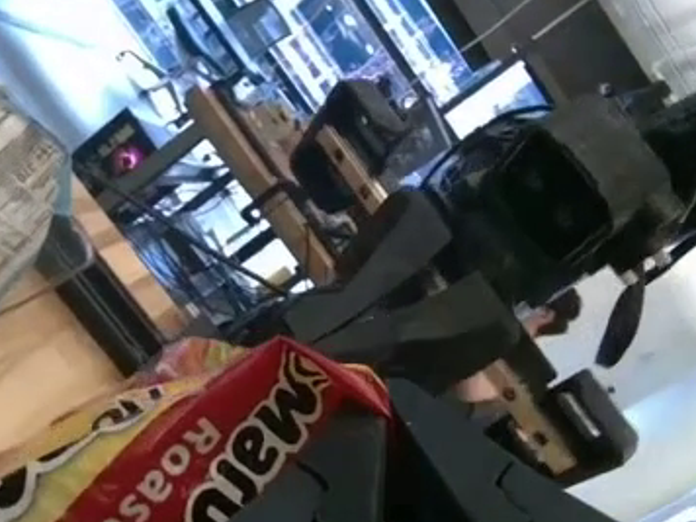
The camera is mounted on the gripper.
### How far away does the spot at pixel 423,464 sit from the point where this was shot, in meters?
about 0.076 meters

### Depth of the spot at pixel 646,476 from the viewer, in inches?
about 144.1 inches

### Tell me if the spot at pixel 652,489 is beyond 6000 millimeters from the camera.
no

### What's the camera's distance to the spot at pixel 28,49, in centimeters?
about 332.5 centimeters

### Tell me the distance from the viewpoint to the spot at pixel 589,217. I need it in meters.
about 0.230 meters

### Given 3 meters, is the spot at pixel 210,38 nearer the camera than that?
no

